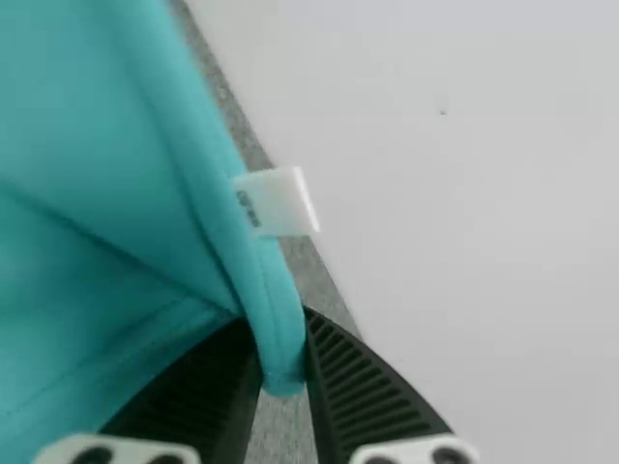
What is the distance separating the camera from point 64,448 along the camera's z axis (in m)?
0.069

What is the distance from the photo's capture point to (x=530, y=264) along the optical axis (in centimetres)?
34.1

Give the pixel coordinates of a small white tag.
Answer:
(279,201)

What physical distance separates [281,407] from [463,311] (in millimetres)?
184

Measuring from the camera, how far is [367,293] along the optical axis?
0.412 m

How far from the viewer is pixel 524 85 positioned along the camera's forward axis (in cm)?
26.8

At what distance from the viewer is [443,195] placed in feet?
1.082

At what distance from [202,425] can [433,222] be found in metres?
0.291

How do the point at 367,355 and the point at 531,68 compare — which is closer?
the point at 367,355

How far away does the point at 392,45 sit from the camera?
0.909ft

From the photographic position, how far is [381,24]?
0.271 m

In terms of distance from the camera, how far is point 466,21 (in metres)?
0.256

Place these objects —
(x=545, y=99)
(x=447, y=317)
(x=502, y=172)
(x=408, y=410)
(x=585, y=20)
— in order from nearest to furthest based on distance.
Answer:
(x=408, y=410) < (x=585, y=20) < (x=545, y=99) < (x=502, y=172) < (x=447, y=317)

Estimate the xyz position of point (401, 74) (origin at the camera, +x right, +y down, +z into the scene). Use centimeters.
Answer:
(5.4, -10.3, 28.7)

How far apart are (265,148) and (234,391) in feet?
0.844

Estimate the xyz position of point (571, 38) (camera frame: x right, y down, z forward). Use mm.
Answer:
(142, -110, 246)

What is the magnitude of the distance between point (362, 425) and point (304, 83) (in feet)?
0.874

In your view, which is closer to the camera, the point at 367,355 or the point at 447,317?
the point at 367,355
